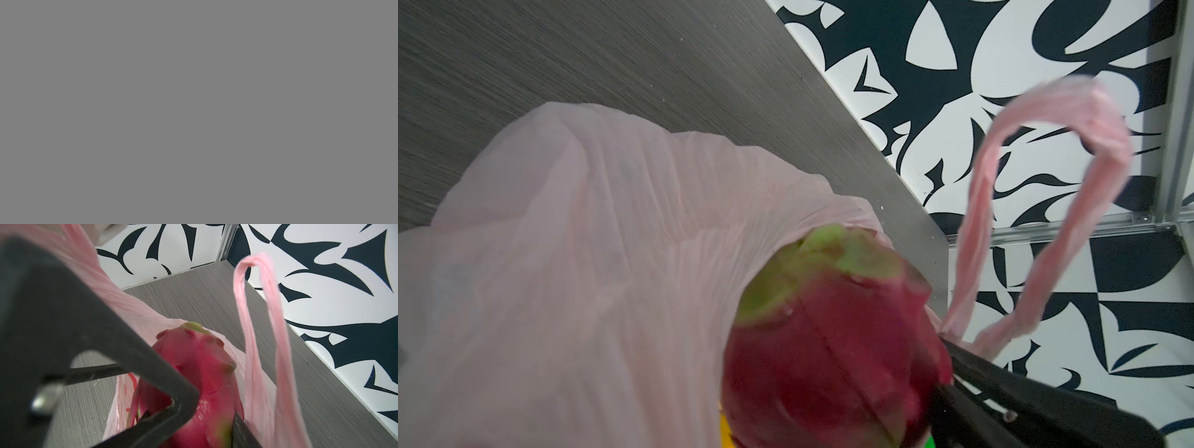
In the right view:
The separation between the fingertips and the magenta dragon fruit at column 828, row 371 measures twenty-four millimetres.
